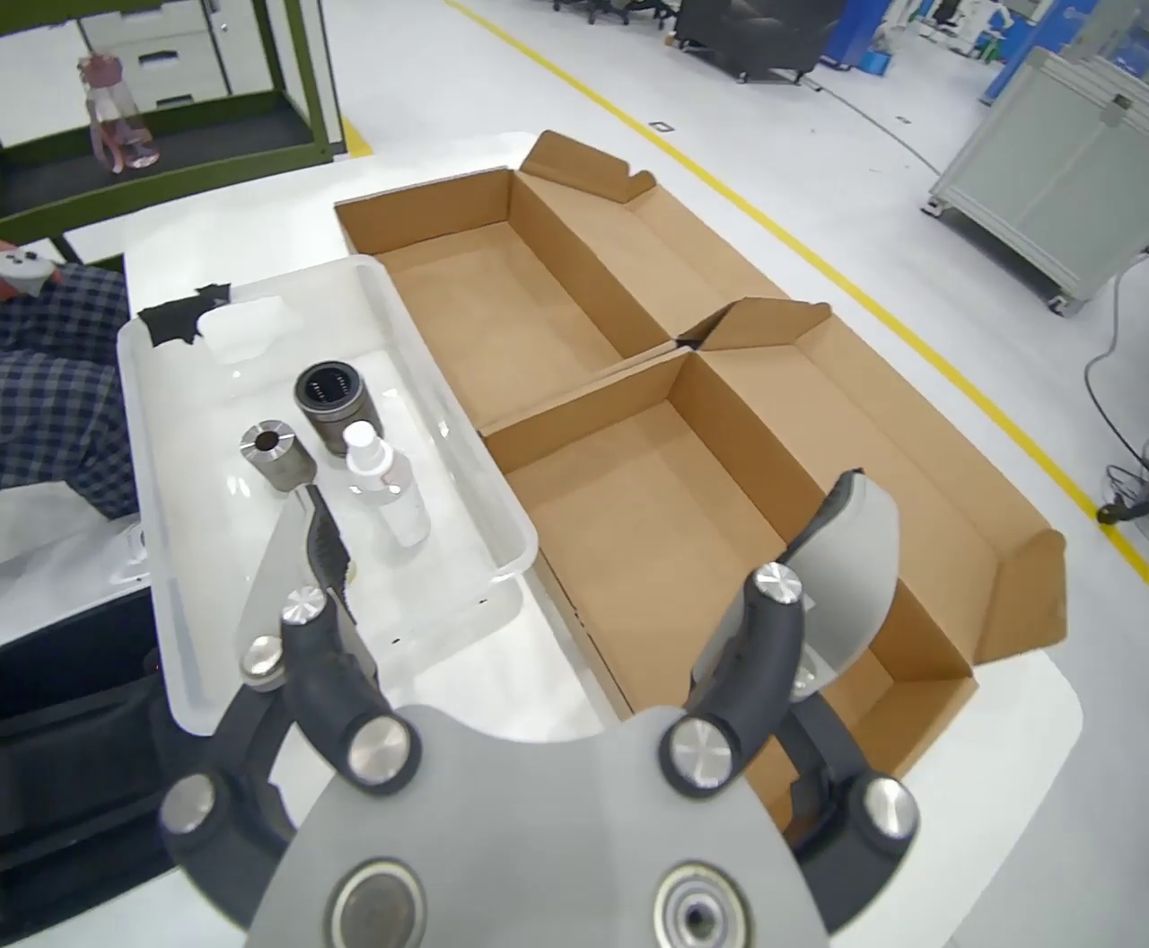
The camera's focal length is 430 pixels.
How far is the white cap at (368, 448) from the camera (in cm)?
24.2
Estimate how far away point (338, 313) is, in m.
0.383
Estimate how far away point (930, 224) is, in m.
2.207
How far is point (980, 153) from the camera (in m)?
2.007
